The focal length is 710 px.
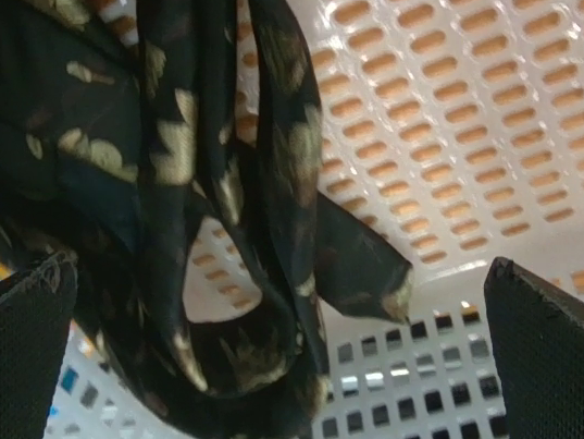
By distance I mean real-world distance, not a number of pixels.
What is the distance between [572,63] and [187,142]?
12.0 cm

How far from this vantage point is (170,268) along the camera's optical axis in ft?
0.694

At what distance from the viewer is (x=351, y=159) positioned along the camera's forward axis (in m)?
0.241

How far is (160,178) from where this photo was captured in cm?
19.2

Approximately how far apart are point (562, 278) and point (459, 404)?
0.060 m

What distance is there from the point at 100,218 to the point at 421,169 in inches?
4.25

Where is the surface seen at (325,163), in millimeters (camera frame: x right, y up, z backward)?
(11, 19, -242)

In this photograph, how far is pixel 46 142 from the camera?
19.0 cm

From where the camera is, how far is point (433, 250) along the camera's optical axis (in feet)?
0.880

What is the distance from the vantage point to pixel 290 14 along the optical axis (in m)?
0.144

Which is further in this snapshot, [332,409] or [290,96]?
[332,409]

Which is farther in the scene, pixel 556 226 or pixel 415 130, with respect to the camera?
pixel 556 226

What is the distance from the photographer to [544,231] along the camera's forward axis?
10.26 inches

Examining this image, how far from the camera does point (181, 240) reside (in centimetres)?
20.8

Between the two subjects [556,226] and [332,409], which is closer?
[556,226]

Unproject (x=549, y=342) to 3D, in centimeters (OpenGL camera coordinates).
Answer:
(4.1, -2.0, -11.5)

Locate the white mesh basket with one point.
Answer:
[557, 29]

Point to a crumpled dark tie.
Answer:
(65, 78)

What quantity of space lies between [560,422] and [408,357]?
0.556 feet
